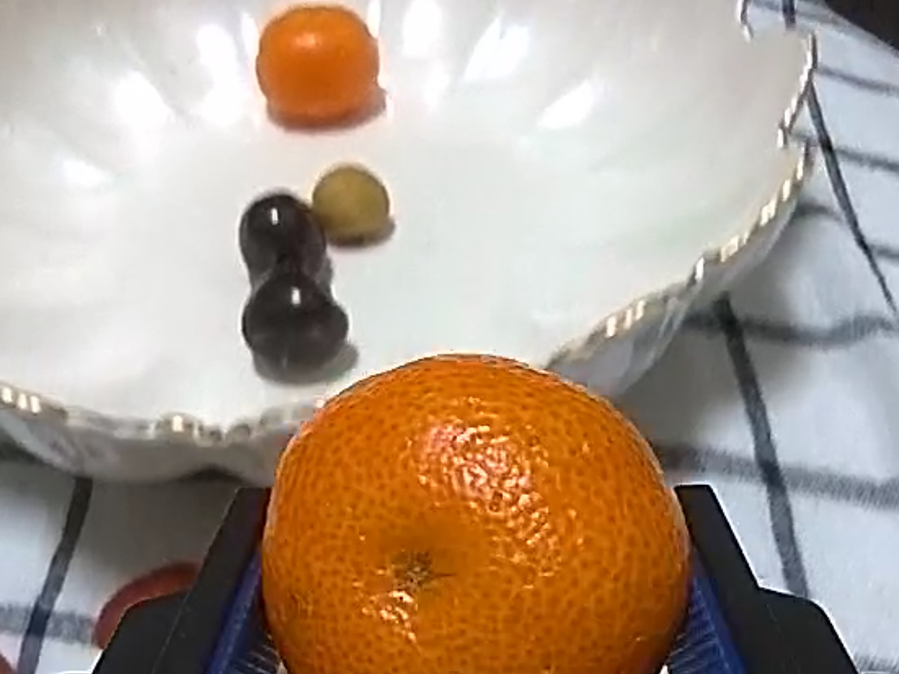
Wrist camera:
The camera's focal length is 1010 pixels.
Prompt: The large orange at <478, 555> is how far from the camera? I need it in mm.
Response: 89 millimeters

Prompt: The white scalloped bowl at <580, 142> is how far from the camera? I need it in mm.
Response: 337 millimeters

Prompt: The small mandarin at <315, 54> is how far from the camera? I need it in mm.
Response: 340 millimeters

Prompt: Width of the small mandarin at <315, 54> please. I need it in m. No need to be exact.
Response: 0.04 meters

